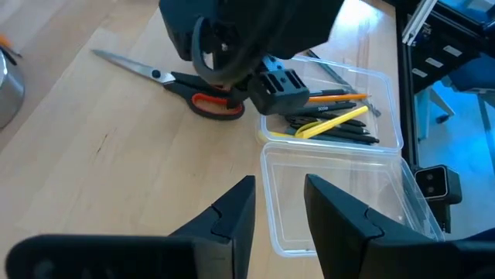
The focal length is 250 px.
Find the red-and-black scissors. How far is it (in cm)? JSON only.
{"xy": [206, 98], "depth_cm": 31.6}
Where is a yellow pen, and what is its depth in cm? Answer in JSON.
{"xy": [305, 132], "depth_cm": 32.1}
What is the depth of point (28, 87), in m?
0.26
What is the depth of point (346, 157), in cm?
35.9
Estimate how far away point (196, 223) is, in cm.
6.4
